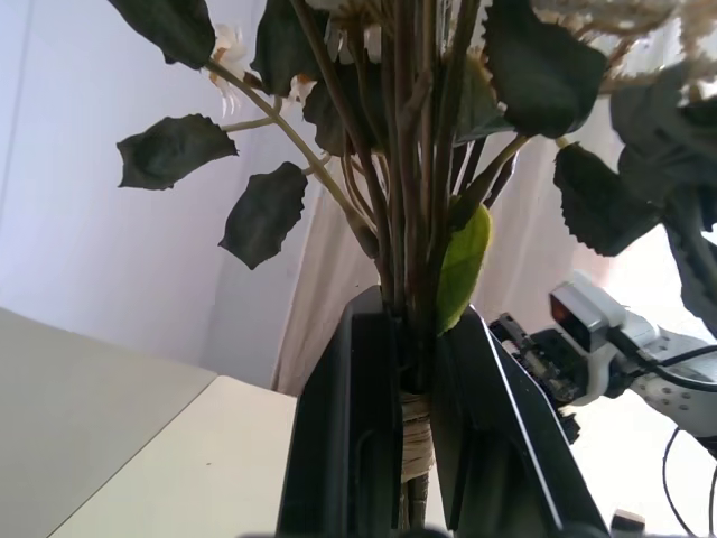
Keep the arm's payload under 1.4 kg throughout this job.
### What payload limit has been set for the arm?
1.4 kg

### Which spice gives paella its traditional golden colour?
Saffron

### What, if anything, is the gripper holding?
It is holding a bundle of brown stems with leaves.

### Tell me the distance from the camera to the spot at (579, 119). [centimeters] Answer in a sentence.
The camera's distance to the spot at (579, 119) comes out to 7.2 centimeters.

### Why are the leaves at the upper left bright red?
They aren't red; they're dark green.

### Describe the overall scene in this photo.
Black gripper fingers hold a bundle of leafy stems upright in the foreground, with pale surfaces below and beside it. A pale curtain and a plain wall are behind, and a white robotic device with black cables is on the right.

